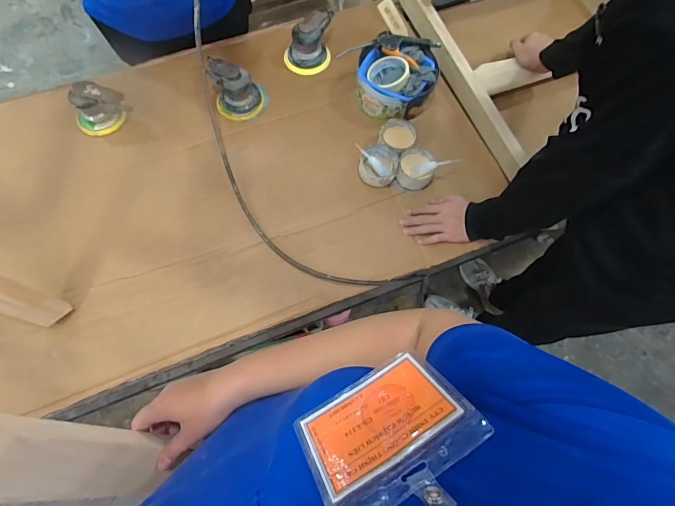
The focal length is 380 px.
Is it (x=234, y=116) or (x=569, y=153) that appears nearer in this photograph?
(x=569, y=153)

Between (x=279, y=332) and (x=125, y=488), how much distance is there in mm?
590

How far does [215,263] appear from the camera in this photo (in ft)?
2.604

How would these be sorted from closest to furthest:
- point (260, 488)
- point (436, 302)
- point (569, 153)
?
point (260, 488)
point (569, 153)
point (436, 302)

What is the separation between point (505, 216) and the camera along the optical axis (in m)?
0.689

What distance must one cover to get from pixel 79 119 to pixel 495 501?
3.486 feet

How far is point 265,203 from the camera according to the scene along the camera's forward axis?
32.64 inches

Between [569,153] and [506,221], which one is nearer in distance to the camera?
[569,153]

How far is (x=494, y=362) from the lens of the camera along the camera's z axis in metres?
0.298

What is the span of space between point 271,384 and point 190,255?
1.574 ft

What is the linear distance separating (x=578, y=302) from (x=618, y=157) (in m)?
0.366

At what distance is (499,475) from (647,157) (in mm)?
447

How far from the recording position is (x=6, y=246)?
0.754 m

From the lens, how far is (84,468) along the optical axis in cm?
35.2

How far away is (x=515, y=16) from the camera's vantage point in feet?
3.447

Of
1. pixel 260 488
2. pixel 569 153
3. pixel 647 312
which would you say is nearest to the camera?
pixel 260 488

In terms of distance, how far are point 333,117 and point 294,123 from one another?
0.315 feet

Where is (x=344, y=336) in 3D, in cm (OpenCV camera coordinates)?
(0.6, 9.1, 42.7)

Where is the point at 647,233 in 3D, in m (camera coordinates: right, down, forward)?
(0.458, -0.030, 0.586)

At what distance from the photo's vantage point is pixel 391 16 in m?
0.861

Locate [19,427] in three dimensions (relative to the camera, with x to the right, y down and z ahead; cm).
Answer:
(-24.8, 13.6, 29.3)

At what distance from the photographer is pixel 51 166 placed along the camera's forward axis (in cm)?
84.4

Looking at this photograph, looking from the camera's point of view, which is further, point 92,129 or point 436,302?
point 436,302
